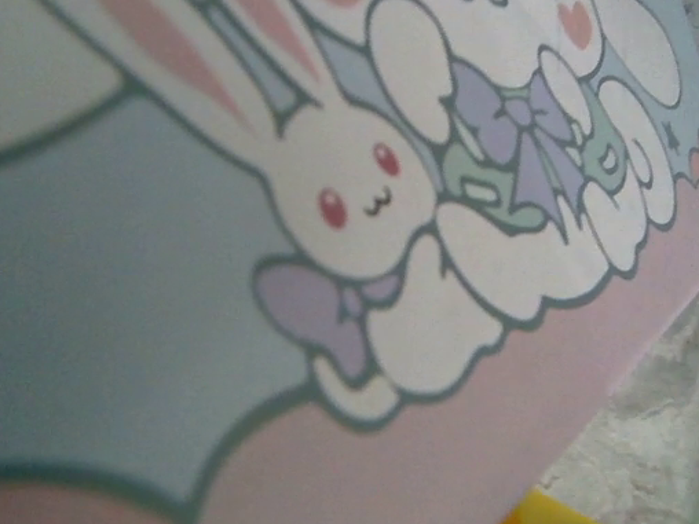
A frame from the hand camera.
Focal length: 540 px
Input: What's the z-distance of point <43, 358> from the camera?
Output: 0.035 metres or so.
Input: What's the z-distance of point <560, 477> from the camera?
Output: 0.217 metres or so.
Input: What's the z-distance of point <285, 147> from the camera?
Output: 0.049 metres or so.
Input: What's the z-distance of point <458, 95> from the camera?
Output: 0.063 metres or so.
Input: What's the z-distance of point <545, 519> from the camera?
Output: 0.065 metres or so.
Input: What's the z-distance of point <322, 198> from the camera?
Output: 0.050 metres or so.
